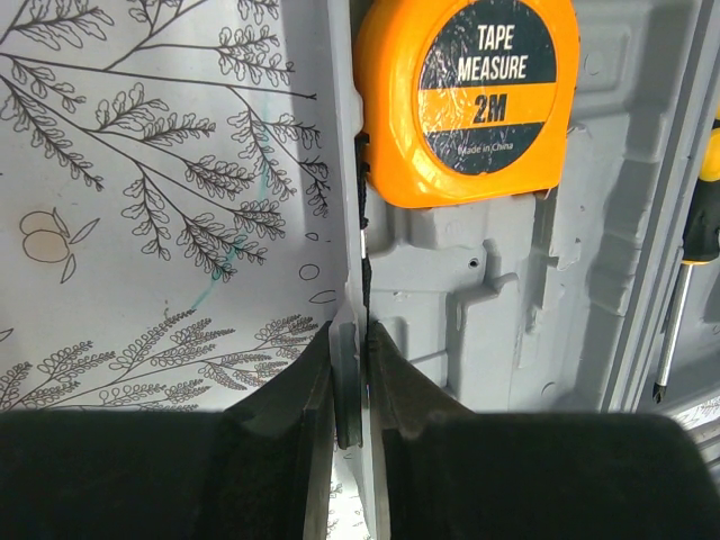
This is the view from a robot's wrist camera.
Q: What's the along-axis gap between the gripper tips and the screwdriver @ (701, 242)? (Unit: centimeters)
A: 3.5 centimetres
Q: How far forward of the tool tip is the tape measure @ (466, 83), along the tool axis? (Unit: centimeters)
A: 1.9 centimetres
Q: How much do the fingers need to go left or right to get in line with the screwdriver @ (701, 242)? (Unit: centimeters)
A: right: 13.4 centimetres
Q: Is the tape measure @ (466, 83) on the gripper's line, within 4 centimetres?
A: no
